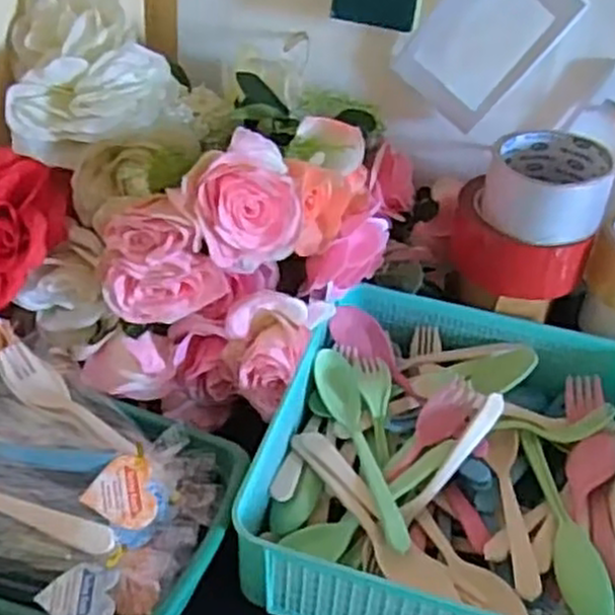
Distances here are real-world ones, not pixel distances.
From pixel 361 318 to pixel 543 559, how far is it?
0.221 metres

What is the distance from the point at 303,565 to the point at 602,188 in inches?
12.98

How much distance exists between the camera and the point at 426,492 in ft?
1.692

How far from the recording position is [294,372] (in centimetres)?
53.0

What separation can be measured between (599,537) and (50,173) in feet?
1.443

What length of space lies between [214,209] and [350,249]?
0.410 ft

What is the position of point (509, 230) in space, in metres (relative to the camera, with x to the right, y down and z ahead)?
(0.147, -0.056, 0.563)

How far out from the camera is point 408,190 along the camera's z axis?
0.642 metres

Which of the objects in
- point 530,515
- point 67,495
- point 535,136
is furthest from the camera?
point 535,136

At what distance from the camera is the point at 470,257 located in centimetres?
59.8

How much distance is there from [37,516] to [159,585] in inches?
3.06

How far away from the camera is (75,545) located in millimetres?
429

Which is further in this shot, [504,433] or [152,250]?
[504,433]

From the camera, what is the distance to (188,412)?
22.55 inches

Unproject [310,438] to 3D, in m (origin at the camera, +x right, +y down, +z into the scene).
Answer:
(0.002, 0.089, 0.534)

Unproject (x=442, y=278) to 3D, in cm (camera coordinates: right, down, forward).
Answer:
(11.2, -2.5, 64.4)

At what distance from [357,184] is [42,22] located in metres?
0.256

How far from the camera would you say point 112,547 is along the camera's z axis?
429 millimetres

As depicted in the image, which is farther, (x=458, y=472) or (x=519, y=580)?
(x=458, y=472)

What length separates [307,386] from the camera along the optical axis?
560 millimetres

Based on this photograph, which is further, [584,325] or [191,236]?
[584,325]

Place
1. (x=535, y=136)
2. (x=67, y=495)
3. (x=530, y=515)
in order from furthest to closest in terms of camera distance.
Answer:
(x=535, y=136) > (x=530, y=515) > (x=67, y=495)

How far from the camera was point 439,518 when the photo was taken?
52.2 cm
